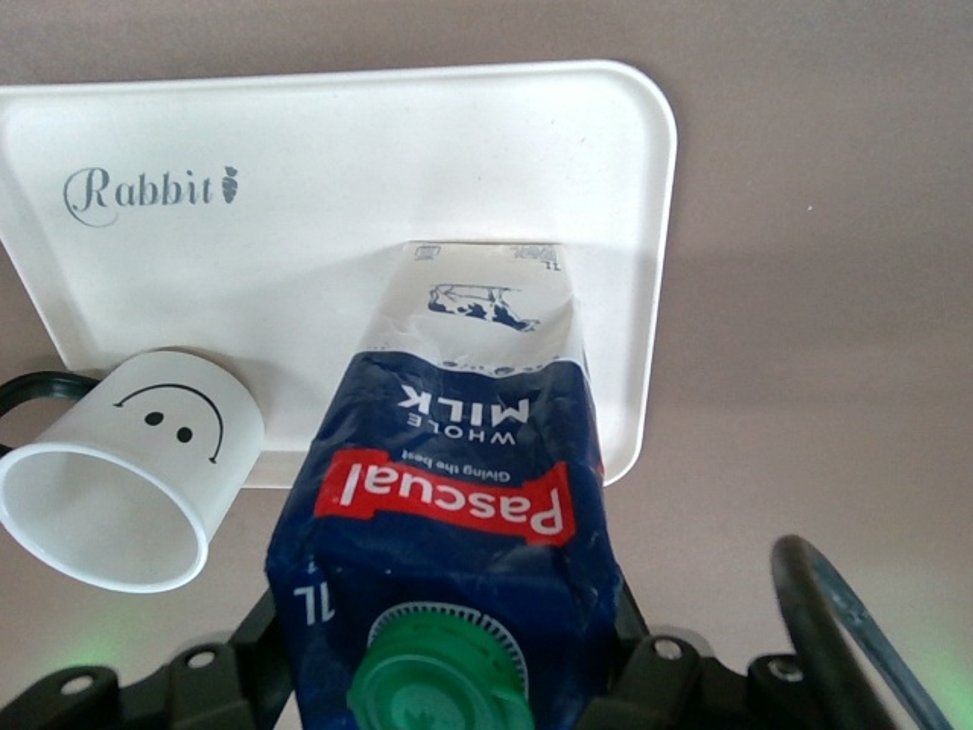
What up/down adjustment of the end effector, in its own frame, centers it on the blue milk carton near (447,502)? 36mm up
